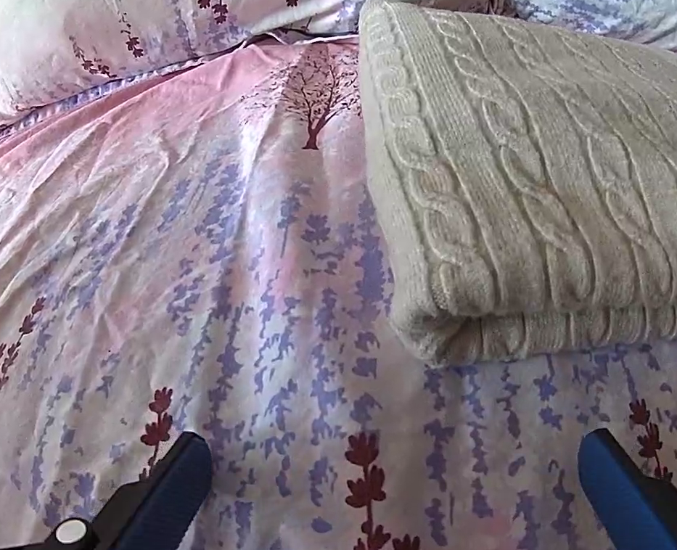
Prompt: How far is pixel <204, 352> from pixel <386, 170>, in mm? No need to be exact.
Response: ~84 millimeters.

Prompt: Pixel <26, 439> is how far from the camera, in mm? No need to be exact.
Response: ~126 millimeters.

Prompt: Pixel <577, 22> and pixel <133, 413>: which one is nearer to the camera?
Response: Pixel <133, 413>.

Prompt: depth of pixel <386, 170>
I need it in mm. No need to be exact.
Response: ~142 millimeters.

Prompt: checking depth order, pixel <310, 244> or pixel <204, 352> nearer the camera?
Response: Pixel <204, 352>.

Prompt: How far back from the lens is pixel <655, 81>, in mm? No need to be exact.
Response: ~157 millimeters.

